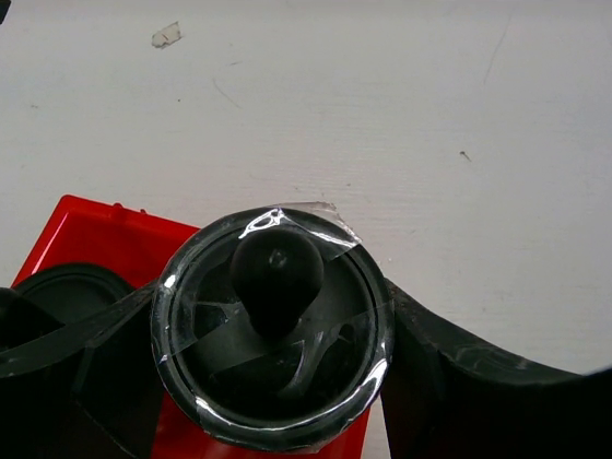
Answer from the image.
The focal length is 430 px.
Distance of pixel <299, 378> from the lens? Use a full sentence.
The depth of pixel <299, 378> is 0.096 metres.
Say how much deeper pixel <563, 40> sits than pixel <589, 273>. Use a full sentence.
Subtracting the depth of pixel <589, 273> from that of pixel <563, 40> gives 0.089 metres.
please estimate depth for pixel <143, 130>
Use a full sentence.
Pixel <143, 130> sits 0.327 metres from the camera.
Which of pixel <331, 238> and pixel <285, 102> is at the greater distance from the camera? Use a full sentence.
Of pixel <331, 238> and pixel <285, 102>, the one with the larger depth is pixel <285, 102>.
How far would I have to move to get from pixel <313, 45> to pixel <143, 130> in a straight line? Use a full sentence.
The Euclidean distance from pixel <313, 45> to pixel <143, 130> measures 0.158 metres.
Find the real distance, not the image one, between pixel <563, 40> and pixel <331, 238>. Use a full sentence.
The distance separating pixel <563, 40> and pixel <331, 238> is roughly 0.371 metres.
